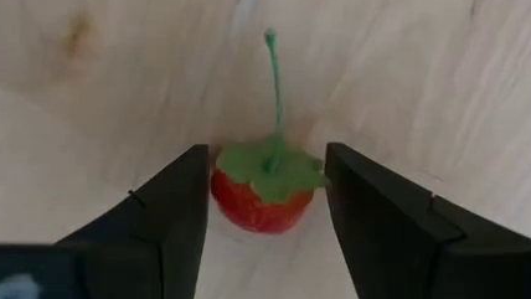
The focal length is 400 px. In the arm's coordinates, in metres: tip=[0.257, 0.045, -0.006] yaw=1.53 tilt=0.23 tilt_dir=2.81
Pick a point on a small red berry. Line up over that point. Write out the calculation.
Small red berry: pixel (261, 200)
Where the gripper would land: (265, 160)
Error right in the picture ≈ -0.002 m
Error up in the picture ≈ -0.008 m
Picture right, in the arm's axes = (cos(yaw), sin(yaw)) = (cos(1.53), sin(1.53)) = (0.041, 0.999)
Picture up, in the arm's axes = (-sin(yaw), cos(yaw)) = (-0.999, 0.041)
Move = error right * picture right + error up * picture up = -0.002 * (0.041, 0.999) + (-0.008) * (-0.999, 0.041) = (0.008, -0.002) m
Goal = tip + move = (0.257, 0.045) + (0.008, -0.002) = (0.265, 0.043) m
Distance to move = sqrt(0.008^2 + (-0.002)^2) = 0.008 m
Lined up already (within 0.02 m)? 0.008 < 0.02, so yes
